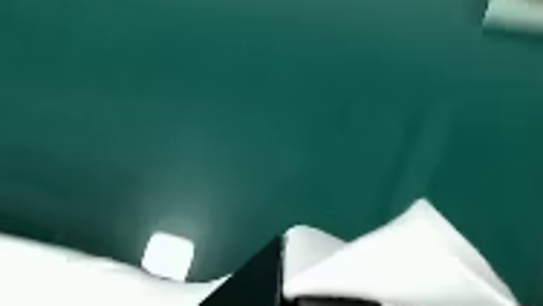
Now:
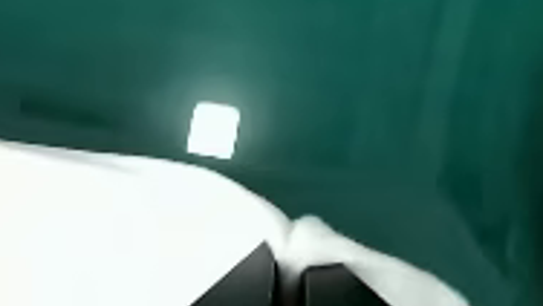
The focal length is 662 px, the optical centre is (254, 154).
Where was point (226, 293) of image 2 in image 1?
on the gripper
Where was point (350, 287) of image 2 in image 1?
on the gripper
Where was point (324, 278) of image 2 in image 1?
on the gripper
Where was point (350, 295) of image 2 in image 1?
on the gripper
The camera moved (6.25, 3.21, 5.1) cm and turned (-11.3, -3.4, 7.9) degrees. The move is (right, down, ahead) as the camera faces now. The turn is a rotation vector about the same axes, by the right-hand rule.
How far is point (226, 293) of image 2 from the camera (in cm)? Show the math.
Same point in image 1: it moves with the camera, so can't triangulate
Depth by eye ≈ 13.0 cm
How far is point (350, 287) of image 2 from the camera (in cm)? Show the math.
Same point in image 1: it moves with the camera, so can't triangulate
Depth by eye ≈ 13.2 cm
